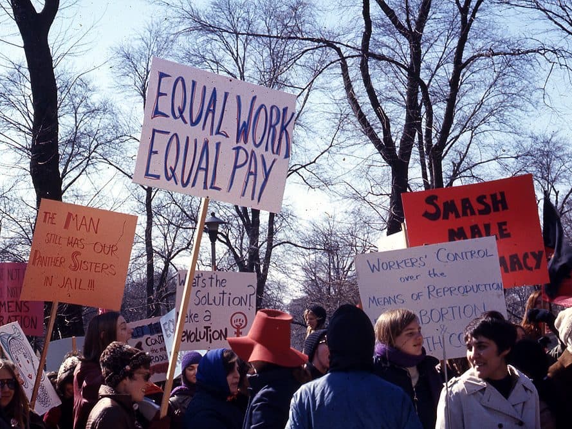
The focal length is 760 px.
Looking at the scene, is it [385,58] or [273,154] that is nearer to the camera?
[273,154]

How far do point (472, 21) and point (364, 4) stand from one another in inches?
80.6

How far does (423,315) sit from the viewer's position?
6.02m

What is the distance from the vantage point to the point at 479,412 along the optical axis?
4013 mm

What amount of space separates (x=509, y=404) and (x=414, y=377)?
1.11 metres

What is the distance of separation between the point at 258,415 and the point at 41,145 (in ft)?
34.7

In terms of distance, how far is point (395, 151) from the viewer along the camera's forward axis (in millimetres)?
14370

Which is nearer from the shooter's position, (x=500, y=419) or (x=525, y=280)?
(x=500, y=419)

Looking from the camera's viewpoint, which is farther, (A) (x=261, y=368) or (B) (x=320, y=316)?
(B) (x=320, y=316)

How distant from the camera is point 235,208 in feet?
85.3

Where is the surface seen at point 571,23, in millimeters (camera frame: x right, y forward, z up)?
(5039, 13476, 3379)

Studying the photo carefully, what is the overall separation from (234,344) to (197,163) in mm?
1474

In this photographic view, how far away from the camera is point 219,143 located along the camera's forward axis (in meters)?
5.68

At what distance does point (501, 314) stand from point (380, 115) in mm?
9138

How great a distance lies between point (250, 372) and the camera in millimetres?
5095

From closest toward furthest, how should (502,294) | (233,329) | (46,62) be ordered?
(502,294), (233,329), (46,62)

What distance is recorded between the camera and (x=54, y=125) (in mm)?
13683

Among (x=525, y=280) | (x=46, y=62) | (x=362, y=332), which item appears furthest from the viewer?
(x=46, y=62)

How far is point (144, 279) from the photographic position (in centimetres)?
3105

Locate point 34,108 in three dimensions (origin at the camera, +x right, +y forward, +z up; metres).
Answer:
(-4.51, 13.72, 1.90)

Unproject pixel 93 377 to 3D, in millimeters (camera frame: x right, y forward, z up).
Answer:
(-1405, 5587, -1188)

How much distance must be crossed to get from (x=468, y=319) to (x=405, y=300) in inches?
20.3

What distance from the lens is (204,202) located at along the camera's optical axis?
5492 millimetres
